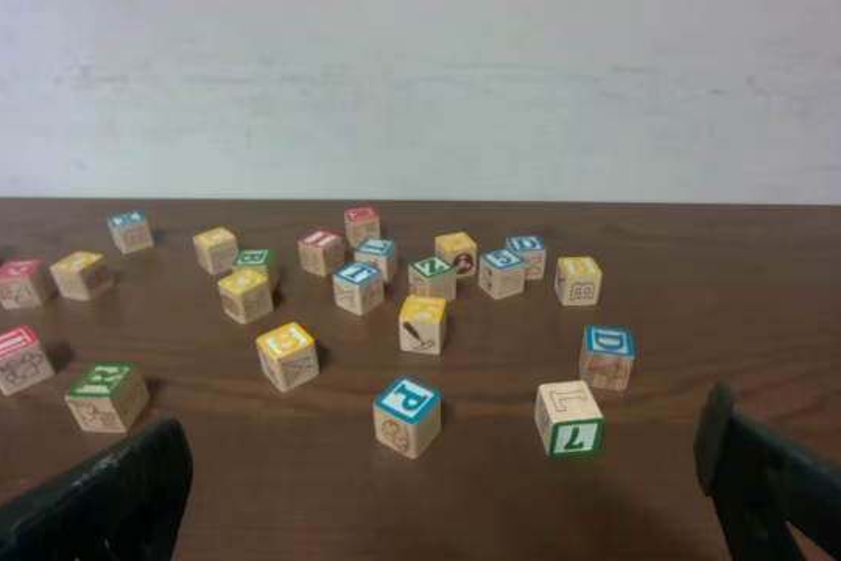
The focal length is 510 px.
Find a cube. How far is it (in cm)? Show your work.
Pixel: (13, 356)
Edges: (2, 334), (27, 386)
Size in the image = √((27 − 2)² + (386 − 334)²) = 58 px
Physical size ≈ 3.9 cm
Depth = focal length × physical size ÷ size in the image = 510 × 3.9 ÷ 58 = 34.3 cm
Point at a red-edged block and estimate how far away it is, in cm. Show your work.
Pixel: (24, 281)
Edges: (20, 260), (27, 305)
Size in the image = √((27 − 20)² + (305 − 260)²) = 46 px
Physical size ≈ 3.9 cm
Depth = focal length × physical size ÷ size in the image = 510 × 3.9 ÷ 46 = 43.2 cm
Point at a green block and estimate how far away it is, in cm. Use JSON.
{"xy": [103, 381], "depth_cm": 30.8}
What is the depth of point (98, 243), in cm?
52.9
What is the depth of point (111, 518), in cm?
7.0
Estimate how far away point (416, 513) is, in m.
0.267
